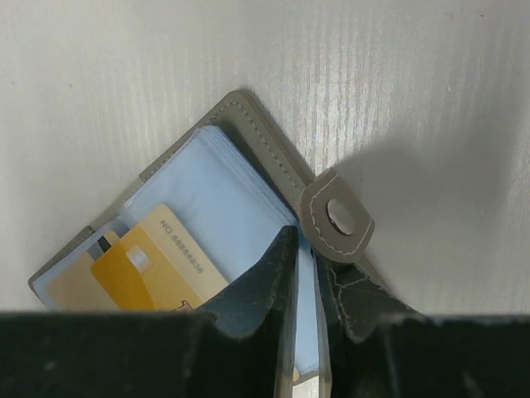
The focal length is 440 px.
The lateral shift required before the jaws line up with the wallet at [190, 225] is four centimetres left.
